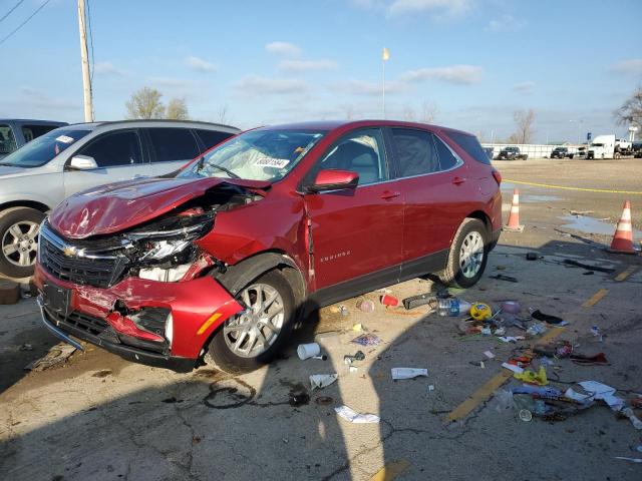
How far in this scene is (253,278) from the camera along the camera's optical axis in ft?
11.2

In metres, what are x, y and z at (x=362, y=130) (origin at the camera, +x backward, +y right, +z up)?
(-4.65, 0.39, 1.02)

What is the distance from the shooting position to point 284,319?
12.5 feet

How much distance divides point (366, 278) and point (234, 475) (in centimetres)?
228

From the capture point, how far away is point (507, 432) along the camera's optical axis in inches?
118

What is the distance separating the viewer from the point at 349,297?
4.47 m

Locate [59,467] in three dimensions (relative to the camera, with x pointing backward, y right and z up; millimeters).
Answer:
(-2662, -1383, -1203)

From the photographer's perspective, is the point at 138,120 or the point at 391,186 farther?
the point at 138,120

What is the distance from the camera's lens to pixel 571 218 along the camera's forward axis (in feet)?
38.5

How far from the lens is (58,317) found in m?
3.49

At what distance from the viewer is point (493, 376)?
372 centimetres

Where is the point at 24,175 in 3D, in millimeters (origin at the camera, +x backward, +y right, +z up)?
(-6141, -3620, 790)

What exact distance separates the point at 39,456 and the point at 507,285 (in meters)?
5.15

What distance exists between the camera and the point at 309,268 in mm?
3980

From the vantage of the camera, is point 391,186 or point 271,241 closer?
point 271,241

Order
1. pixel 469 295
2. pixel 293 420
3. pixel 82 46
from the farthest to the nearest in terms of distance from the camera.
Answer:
pixel 82 46
pixel 469 295
pixel 293 420

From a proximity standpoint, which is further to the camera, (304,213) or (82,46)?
(82,46)

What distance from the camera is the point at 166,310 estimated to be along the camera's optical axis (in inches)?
122

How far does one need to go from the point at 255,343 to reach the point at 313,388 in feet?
1.79

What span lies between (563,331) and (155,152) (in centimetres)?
554

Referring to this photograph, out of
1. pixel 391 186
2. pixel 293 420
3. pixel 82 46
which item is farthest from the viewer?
pixel 82 46

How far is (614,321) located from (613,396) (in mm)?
1727

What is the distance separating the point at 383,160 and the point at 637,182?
23.0 meters
